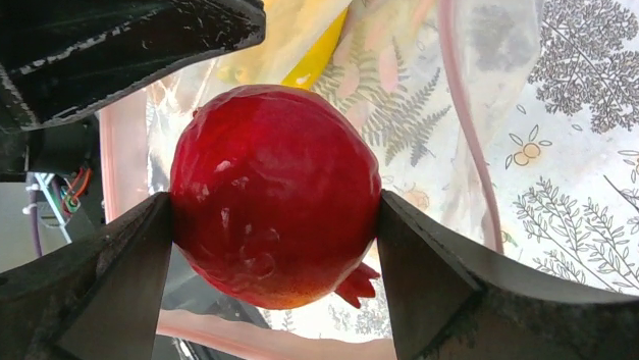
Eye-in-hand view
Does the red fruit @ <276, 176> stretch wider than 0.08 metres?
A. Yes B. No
B.

